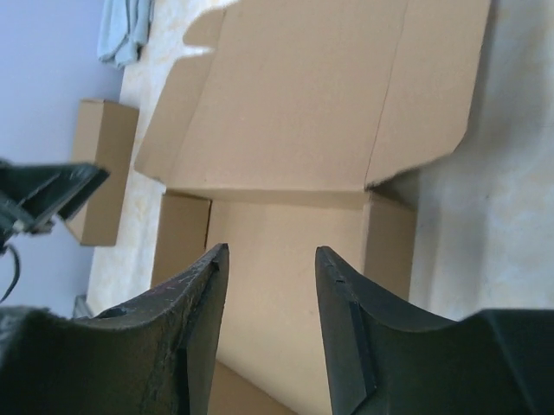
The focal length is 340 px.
From the fingertips, the distance to the paper box near 270,337 comes to 19.8 cm.
